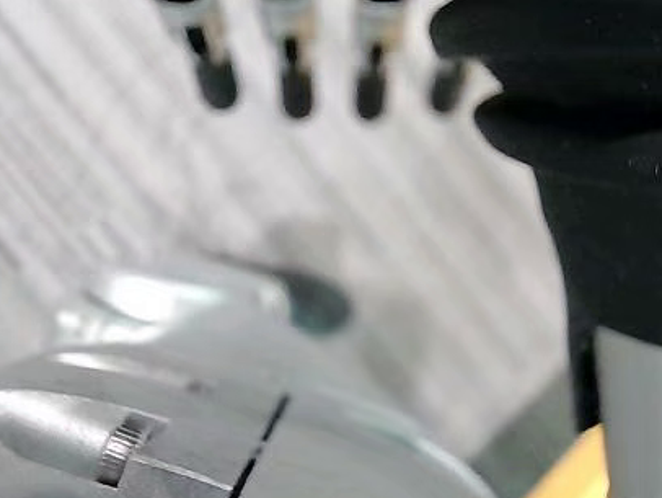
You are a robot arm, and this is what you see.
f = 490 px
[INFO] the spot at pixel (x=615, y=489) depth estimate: 0.079 m
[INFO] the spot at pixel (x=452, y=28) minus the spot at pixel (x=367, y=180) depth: -0.516 m
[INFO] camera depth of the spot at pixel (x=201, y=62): 0.166 m
